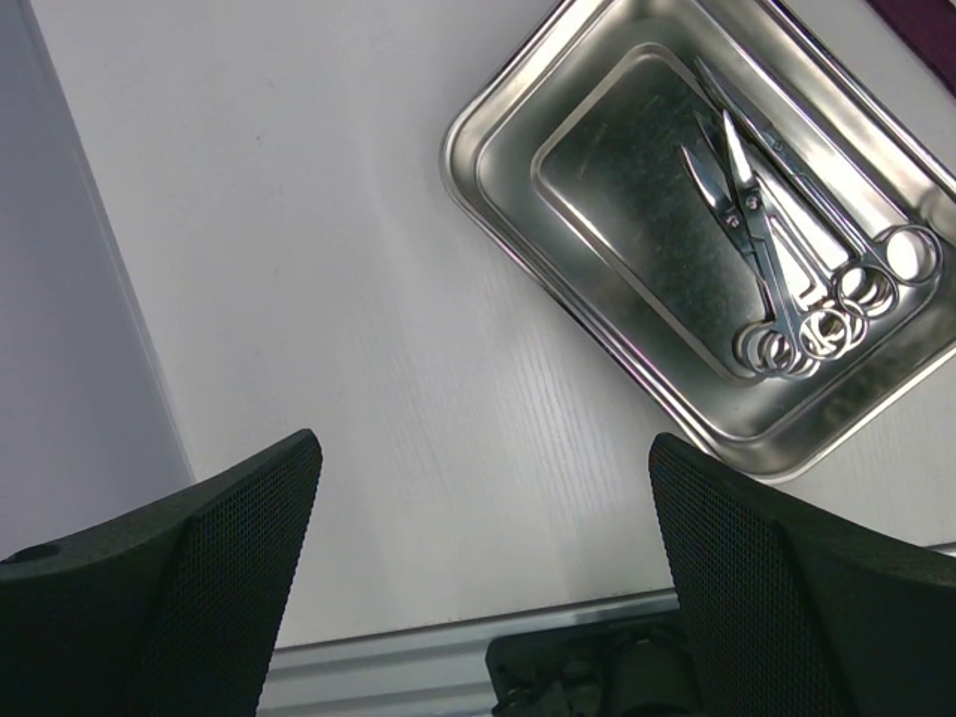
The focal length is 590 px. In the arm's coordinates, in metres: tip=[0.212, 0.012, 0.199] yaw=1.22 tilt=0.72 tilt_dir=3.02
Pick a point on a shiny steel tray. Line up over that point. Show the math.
Shiny steel tray: at (562, 163)
Going straight down, the gripper lands at: (551, 345)
Offset right in the image ≈ 0.004 m
Offset up in the image ≈ 0.099 m
Image right, in the arm's axes = (cos(yaw), sin(yaw)) = (cos(1.22), sin(1.22)) = (0.344, 0.939)
Image up, in the arm's axes = (-sin(yaw), cos(yaw)) = (-0.939, 0.344)
Move = offset right * image right + offset up * image up = 0.004 * (0.344, 0.939) + 0.099 * (-0.939, 0.344) = (-0.092, 0.038) m
Goal = tip + move = (0.212, 0.012) + (-0.092, 0.038) = (0.120, 0.050) m
Length of the move = sqrt((-0.092)^2 + 0.038^2) = 0.100 m
Lined up before moving (within 0.02 m)? 0.100 >= 0.02, so no
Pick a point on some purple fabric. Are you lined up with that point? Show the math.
Purple fabric: at (923, 23)
Going straight down, the gripper lands at: (551, 345)
Offset right in the image ≈ 0.170 m
Offset up in the image ≈ 0.158 m
Image right, in the arm's axes = (cos(yaw), sin(yaw)) = (cos(1.22), sin(1.22)) = (0.344, 0.939)
Image up, in the arm's axes = (-sin(yaw), cos(yaw)) = (-0.939, 0.344)
Move = offset right * image right + offset up * image up = 0.170 * (0.344, 0.939) + 0.158 * (-0.939, 0.344) = (-0.090, 0.214) m
Goal = tip + move = (0.212, 0.012) + (-0.090, 0.214) = (0.122, 0.226) m
Length of the move = sqrt((-0.090)^2 + 0.214^2) = 0.232 m
Lined up (within 0.02 m)? 0.232 >= 0.02, so no
